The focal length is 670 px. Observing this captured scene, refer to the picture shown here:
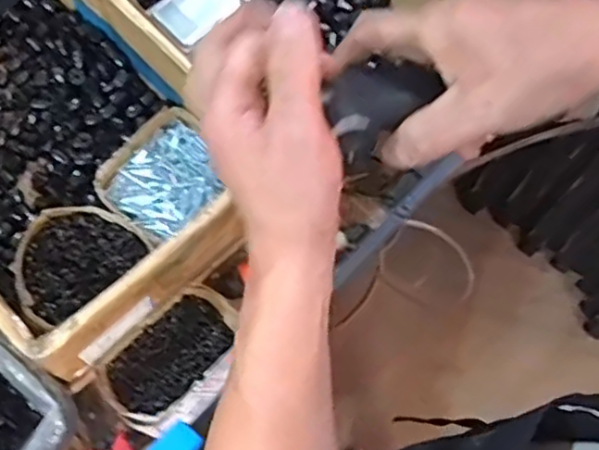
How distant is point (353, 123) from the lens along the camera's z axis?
36.8 cm

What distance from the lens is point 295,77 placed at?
0.346m

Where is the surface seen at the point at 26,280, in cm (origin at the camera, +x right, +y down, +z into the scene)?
(-31.8, 6.4, 74.0)

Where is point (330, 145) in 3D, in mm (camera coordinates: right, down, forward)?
(15, -41, 354)

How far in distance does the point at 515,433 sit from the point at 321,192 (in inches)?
7.51

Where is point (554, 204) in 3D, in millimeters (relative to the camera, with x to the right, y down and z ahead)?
(581, -46, 1637)

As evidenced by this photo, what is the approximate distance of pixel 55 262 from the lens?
756 millimetres

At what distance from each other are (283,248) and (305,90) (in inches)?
3.28

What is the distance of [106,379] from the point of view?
76.3cm

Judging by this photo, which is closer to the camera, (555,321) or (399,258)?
(399,258)

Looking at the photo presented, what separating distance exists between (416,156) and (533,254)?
55.58 inches

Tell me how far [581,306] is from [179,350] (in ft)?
3.790

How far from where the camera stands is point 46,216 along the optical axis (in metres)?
0.769

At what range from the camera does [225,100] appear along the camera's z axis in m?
0.368

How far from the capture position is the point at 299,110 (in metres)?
0.339

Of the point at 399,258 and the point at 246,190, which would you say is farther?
the point at 399,258

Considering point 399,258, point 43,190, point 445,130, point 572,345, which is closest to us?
point 445,130

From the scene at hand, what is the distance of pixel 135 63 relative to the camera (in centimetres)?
86.8

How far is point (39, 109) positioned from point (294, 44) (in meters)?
0.626

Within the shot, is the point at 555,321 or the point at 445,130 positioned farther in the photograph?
the point at 555,321

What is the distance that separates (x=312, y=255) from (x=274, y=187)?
0.140 ft

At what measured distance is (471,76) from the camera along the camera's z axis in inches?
14.98

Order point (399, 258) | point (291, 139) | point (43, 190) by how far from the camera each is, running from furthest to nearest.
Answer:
point (399, 258)
point (43, 190)
point (291, 139)
